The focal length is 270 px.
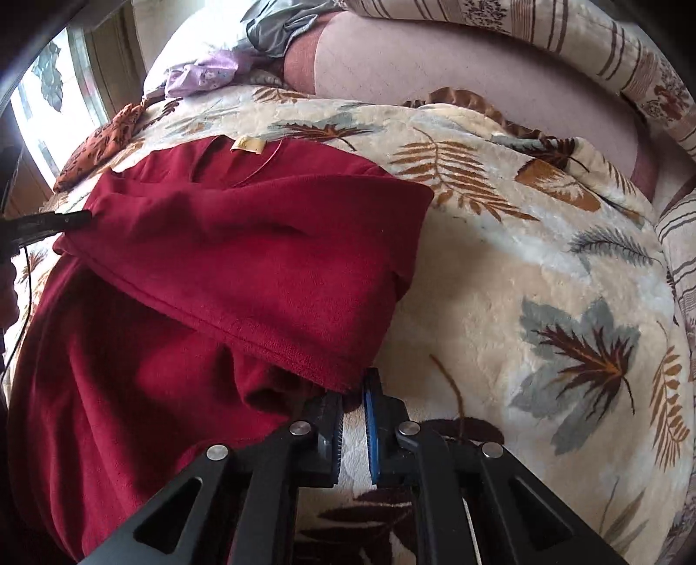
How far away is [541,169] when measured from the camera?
0.262 metres

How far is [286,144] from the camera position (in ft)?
0.769

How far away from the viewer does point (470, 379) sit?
142 millimetres

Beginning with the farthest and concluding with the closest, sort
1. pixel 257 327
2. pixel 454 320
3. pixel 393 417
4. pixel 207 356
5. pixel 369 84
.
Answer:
pixel 369 84
pixel 454 320
pixel 207 356
pixel 257 327
pixel 393 417

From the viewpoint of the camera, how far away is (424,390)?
14.1 cm

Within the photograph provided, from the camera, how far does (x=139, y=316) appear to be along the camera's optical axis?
0.481 ft

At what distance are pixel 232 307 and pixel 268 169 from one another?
0.170 meters

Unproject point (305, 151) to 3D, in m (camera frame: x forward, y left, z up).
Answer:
(0.227, 0.044, 0.154)

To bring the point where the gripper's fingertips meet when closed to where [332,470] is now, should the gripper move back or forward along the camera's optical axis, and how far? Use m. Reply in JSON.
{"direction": "back", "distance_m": 0.063}

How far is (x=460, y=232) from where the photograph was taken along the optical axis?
195 millimetres

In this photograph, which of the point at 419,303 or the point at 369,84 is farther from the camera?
the point at 369,84

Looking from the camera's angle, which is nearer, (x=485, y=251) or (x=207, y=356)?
(x=207, y=356)

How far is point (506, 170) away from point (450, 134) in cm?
9.1

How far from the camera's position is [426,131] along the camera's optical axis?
11.19 inches

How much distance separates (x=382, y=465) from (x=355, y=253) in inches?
4.21

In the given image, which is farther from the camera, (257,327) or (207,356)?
(207,356)

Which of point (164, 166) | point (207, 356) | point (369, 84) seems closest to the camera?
point (207, 356)

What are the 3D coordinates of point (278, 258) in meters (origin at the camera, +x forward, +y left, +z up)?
(0.145, 0.040, 0.028)

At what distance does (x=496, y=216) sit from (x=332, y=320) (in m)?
0.187

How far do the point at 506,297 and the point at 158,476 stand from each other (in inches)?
9.86

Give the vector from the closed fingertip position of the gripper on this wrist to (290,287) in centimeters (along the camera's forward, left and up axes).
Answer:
(0.3, 3.1, 4.7)

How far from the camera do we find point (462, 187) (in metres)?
0.227

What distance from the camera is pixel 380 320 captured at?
129mm

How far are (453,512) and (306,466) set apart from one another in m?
0.042

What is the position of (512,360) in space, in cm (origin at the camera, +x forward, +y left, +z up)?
(14.7, -10.4, -3.2)

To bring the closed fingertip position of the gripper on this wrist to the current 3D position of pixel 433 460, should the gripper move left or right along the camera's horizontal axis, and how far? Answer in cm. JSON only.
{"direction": "right", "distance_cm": 2.2}

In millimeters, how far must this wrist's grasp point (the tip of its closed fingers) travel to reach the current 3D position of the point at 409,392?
35
